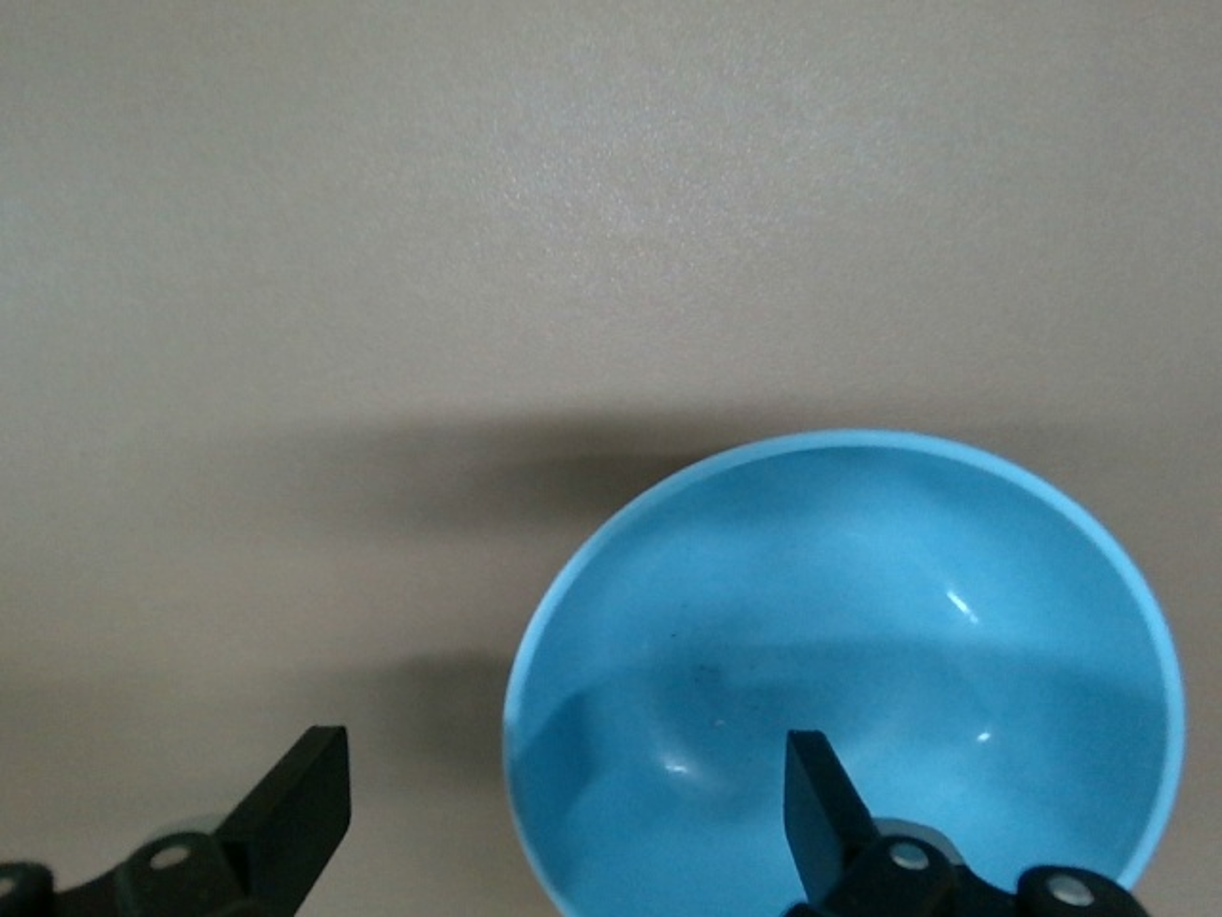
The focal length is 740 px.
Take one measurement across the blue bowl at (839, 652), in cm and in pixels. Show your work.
Physical size ≈ 12.9 cm
Edges: (506, 697), (1172, 644)
Size in pixels = √((1172 - 506)² + (697 - 644)²) = 668 px
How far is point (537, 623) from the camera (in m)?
0.15
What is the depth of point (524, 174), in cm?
17.8
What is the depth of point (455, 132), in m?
0.18
